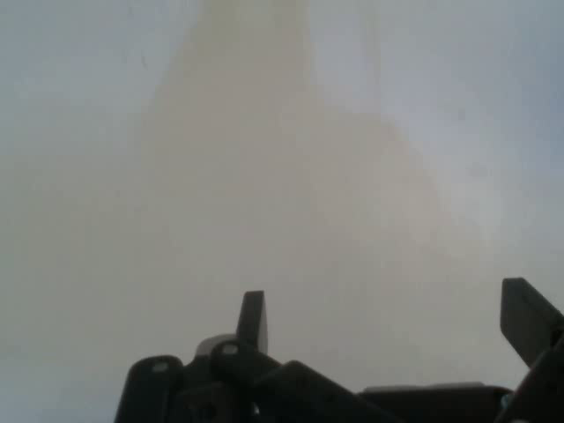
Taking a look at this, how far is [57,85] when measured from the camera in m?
0.385

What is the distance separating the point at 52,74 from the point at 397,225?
272 millimetres

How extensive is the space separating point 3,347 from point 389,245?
0.275 metres

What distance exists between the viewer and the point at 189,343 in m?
0.369

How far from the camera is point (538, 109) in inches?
15.73

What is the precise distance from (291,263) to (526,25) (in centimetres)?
25.2

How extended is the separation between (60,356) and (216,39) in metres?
0.249

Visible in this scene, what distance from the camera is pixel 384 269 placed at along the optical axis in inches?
15.11

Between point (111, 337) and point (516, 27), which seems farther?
point (516, 27)

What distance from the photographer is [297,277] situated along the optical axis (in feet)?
1.245

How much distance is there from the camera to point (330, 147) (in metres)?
0.391

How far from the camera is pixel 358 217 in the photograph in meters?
0.387

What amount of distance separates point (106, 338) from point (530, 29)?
0.382 meters

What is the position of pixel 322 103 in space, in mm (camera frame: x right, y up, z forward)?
(30, 79, 394)

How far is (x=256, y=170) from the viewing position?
1.268ft

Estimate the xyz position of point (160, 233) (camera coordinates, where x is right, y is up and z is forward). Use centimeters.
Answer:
(-8.6, -1.6, 37.8)

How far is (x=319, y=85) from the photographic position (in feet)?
1.295

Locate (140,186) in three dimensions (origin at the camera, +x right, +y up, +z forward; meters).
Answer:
(-0.101, 0.017, 0.381)

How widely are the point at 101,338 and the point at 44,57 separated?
0.672 feet
